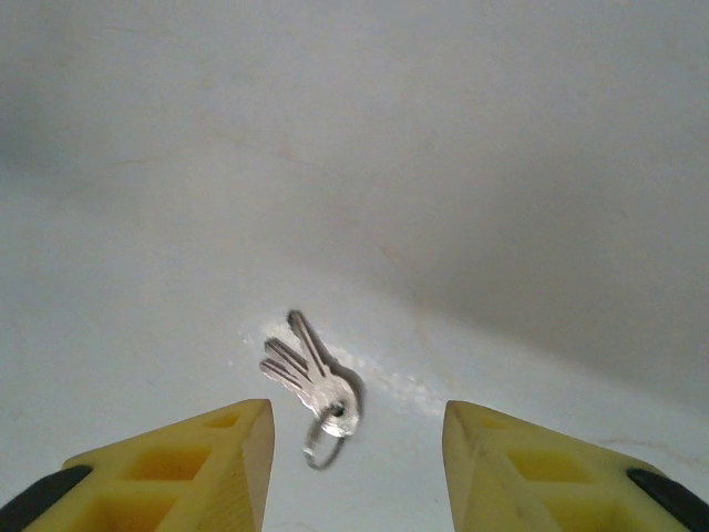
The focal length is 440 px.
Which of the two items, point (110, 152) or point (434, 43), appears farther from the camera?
point (110, 152)

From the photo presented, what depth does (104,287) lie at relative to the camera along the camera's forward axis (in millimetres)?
181

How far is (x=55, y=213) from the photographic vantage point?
0.608 ft

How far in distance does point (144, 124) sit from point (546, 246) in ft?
0.469

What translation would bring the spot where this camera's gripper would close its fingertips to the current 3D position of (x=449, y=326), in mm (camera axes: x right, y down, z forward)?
(27, -16, 34)

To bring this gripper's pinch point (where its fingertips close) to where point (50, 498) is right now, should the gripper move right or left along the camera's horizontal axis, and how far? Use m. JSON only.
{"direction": "left", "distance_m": 0.041}

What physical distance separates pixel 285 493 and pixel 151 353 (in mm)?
77

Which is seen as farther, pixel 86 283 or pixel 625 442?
pixel 86 283

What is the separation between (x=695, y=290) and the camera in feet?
0.338

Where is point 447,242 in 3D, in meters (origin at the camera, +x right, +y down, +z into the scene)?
(0.027, -0.007, 0.124)

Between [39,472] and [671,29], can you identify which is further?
[39,472]

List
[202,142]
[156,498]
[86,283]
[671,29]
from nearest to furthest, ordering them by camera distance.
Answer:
[156,498] → [671,29] → [202,142] → [86,283]

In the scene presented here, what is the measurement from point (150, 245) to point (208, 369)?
0.174 feet

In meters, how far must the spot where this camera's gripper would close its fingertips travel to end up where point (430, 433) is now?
0.051

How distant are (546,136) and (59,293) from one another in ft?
0.669

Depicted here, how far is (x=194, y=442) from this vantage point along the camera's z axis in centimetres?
7.2

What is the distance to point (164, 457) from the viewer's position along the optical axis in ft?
0.237

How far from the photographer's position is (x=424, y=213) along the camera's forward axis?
12.5 cm

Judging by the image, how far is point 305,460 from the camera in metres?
0.155

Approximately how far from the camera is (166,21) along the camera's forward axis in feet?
0.485

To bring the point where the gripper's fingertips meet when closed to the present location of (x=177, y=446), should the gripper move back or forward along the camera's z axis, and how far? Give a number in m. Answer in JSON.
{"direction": "back", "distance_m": 0.022}

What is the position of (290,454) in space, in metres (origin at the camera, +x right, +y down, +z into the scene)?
(-0.022, 0.069, 0.158)

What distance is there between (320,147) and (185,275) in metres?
0.072

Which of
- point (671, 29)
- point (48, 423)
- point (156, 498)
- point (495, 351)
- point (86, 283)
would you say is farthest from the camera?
point (48, 423)

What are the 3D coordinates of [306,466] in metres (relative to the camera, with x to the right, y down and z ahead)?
(-0.017, 0.072, 0.156)

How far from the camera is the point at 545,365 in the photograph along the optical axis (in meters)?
0.119

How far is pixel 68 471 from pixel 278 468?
0.108 metres
